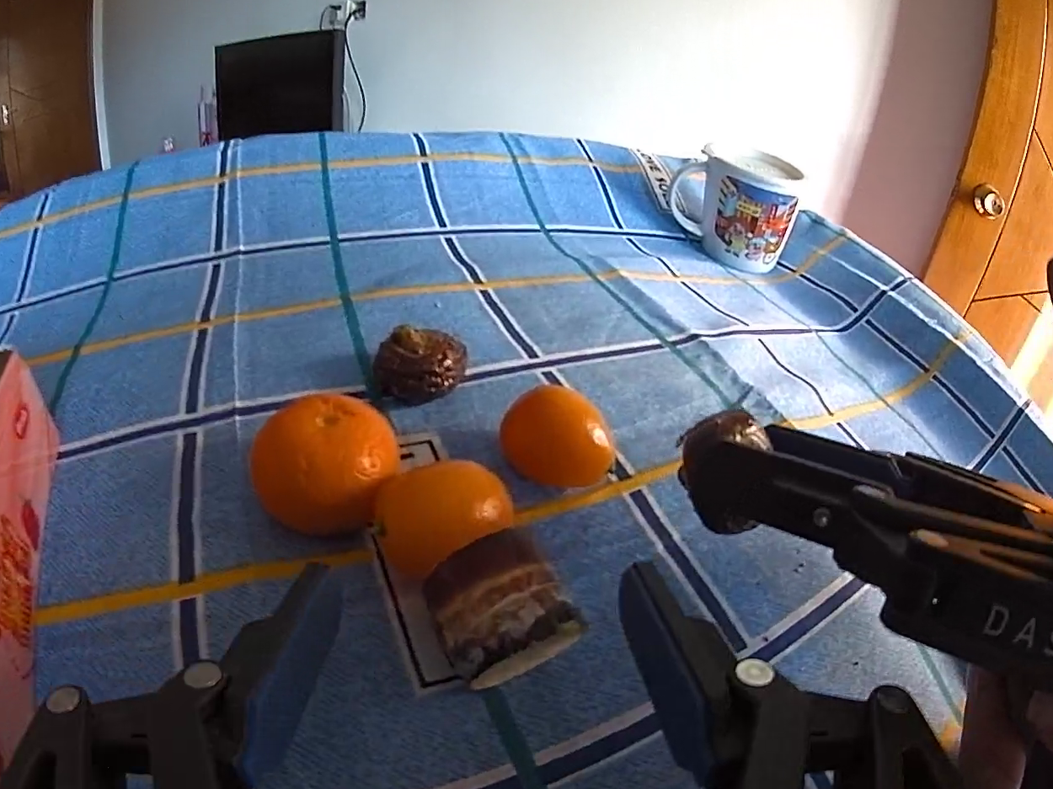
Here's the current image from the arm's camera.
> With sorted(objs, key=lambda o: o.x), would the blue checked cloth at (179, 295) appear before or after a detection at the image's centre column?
Before
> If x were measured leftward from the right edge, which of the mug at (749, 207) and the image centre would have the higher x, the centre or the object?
The centre
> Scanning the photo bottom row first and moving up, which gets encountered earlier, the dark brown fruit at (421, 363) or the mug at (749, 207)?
The dark brown fruit
